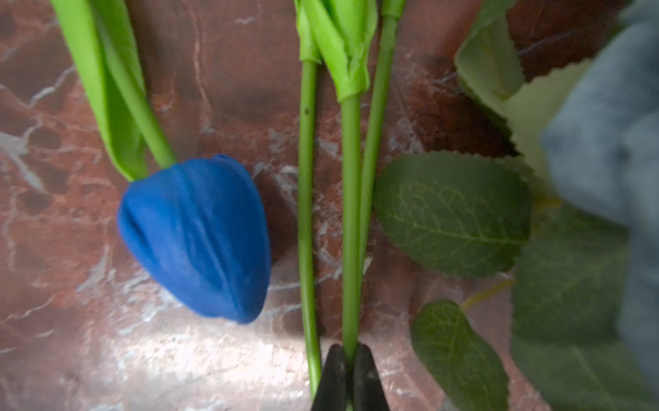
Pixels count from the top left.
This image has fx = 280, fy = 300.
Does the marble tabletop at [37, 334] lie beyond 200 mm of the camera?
no
